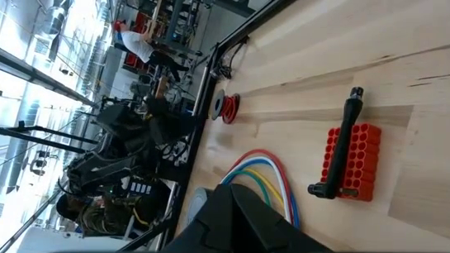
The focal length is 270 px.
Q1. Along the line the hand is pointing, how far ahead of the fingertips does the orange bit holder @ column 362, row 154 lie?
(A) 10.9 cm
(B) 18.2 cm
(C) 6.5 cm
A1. (A)

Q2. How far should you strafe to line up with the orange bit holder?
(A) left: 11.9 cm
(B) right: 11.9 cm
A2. (B)

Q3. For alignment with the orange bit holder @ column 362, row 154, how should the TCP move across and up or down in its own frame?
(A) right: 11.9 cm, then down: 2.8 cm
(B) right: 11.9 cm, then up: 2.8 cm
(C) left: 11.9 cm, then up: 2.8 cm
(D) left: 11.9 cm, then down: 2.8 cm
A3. (A)

